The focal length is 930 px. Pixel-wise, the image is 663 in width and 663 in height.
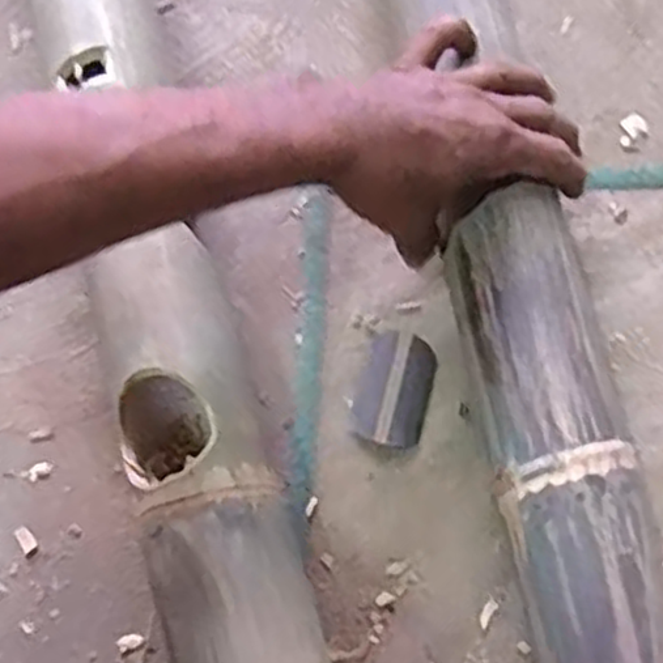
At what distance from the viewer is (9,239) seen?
356mm

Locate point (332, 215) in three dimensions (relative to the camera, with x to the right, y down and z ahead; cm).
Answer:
(0.2, -7.2, 58.5)

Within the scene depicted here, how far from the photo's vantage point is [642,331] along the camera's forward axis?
0.548m

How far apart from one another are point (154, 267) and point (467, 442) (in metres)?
0.200

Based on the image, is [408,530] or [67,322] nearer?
[408,530]

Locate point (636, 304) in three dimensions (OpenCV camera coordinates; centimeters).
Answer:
(18.5, -1.6, 55.4)

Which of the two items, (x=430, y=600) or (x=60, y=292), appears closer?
(x=430, y=600)

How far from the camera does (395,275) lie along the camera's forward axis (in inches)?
22.42

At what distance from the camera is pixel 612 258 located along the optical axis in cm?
56.7

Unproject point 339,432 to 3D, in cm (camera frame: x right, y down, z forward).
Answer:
(0.5, 5.9, 53.7)

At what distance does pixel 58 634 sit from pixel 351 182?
0.293 meters

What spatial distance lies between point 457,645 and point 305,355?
0.188 meters

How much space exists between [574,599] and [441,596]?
0.300 ft

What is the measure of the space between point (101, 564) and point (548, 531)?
24.9cm

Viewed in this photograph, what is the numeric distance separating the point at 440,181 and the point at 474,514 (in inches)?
7.35

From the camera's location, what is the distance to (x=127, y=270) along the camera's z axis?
19.81 inches

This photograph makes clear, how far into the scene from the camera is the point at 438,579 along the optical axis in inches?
19.90

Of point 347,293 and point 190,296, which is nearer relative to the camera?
point 190,296

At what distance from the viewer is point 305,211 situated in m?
0.586

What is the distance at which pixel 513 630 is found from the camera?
49.1 centimetres

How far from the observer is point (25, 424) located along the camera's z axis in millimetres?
550
